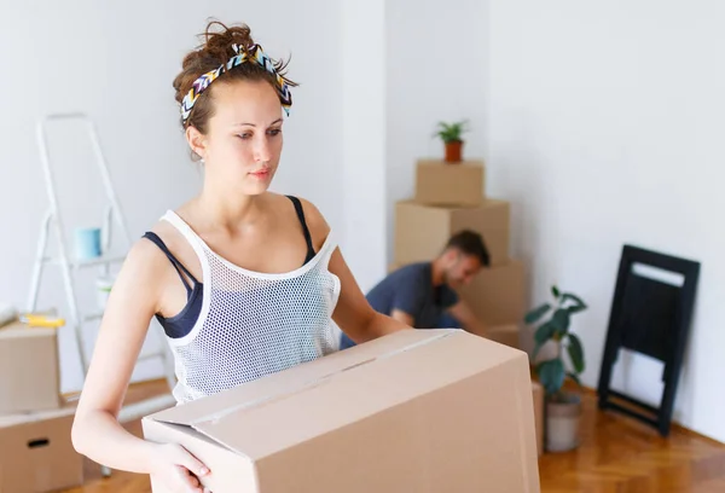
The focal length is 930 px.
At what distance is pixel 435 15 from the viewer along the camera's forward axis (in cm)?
432

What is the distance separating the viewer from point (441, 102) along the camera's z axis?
4.41 m

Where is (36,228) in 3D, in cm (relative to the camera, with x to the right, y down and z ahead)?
(-143, -8, 405)

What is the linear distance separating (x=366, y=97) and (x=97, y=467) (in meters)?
2.08

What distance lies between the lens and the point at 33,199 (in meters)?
4.02

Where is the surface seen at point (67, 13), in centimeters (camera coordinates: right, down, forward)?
(-126, -99, 395)

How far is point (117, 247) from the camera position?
13.9ft

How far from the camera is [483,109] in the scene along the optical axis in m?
4.56

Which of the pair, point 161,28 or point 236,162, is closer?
point 236,162

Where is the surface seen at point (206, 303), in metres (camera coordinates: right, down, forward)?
(-0.23, 0.09, 1.38)

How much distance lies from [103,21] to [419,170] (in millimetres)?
1526

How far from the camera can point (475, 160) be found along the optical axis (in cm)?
421

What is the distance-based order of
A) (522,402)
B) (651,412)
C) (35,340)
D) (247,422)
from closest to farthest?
(247,422), (522,402), (35,340), (651,412)

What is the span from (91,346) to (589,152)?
2428 mm

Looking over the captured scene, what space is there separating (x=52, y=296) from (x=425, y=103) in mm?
1923

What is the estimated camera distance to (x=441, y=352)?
1.35m

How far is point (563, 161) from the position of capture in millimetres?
4184

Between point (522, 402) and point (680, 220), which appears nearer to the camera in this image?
point (522, 402)

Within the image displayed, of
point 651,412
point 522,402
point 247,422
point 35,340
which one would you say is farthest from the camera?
point 651,412

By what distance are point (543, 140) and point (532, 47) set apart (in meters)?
0.44

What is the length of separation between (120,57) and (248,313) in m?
2.98

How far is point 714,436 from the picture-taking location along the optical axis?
368 centimetres

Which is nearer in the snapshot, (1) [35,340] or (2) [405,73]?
(1) [35,340]
